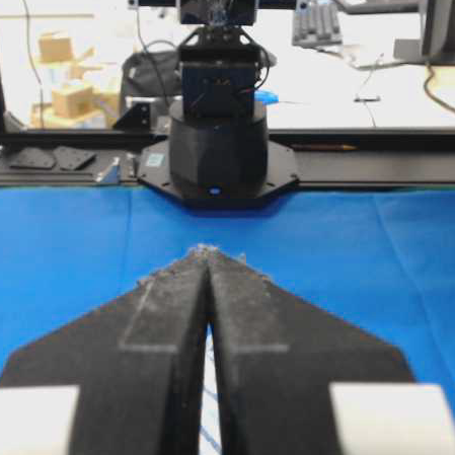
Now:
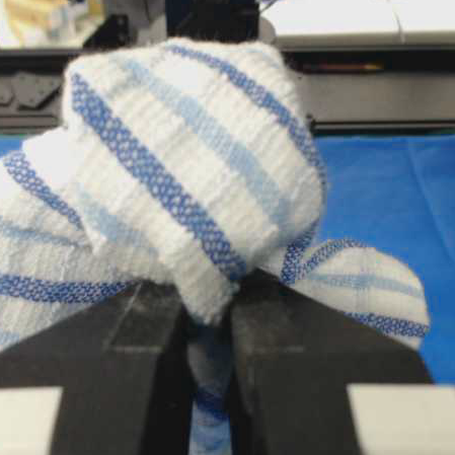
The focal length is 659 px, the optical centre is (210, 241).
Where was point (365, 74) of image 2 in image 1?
[342, 152]
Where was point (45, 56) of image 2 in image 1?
[82, 134]
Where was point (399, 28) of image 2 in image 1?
[373, 125]
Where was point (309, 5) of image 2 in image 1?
[299, 105]
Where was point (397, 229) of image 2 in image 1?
[364, 254]
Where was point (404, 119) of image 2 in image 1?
[372, 180]
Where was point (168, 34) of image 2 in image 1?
[185, 112]
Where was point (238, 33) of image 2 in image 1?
[239, 108]
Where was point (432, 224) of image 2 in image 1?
[391, 251]
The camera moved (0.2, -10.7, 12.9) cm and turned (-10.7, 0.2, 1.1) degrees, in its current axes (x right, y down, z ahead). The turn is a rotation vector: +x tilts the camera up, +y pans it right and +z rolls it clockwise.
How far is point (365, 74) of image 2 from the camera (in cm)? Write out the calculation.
Same point in image 1: (342, 152)
Lens distortion: small
Corrected for the turn = (342, 152) rotated by (10.7, -0.2, -1.1) degrees = (342, 19)
Shift in y = 19 - 74 = -55 px
Pixels from centre = 19 - 241 = -222 px
Depth = (focal length × move down - pixels from centre × move ahead) / shift = (659 × (-10.7) - (-222) × 12.9) / (-55) = (-7051.3 - (-2863.8)) / (-55) = -4187.5 / (-55) = 76.1 cm
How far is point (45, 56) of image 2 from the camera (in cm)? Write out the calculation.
Same point in image 1: (82, 134)
Lens distortion: small
Corrected for the turn = (82, 134) rotated by (10.7, -0.2, -1.1) degrees = (70, 5)
Shift in y = 5 - 56 = -51 px
Pixels from centre = 5 - 241 = -236 px
Depth = (focal length × move down - pixels from centre × move ahead) / shift = (659 × (-10.7) - (-236) × 12.9) / (-51) = (-7051.3 - (-3044.4)) / (-51) = -4006.9 / (-51) = 78.6 cm
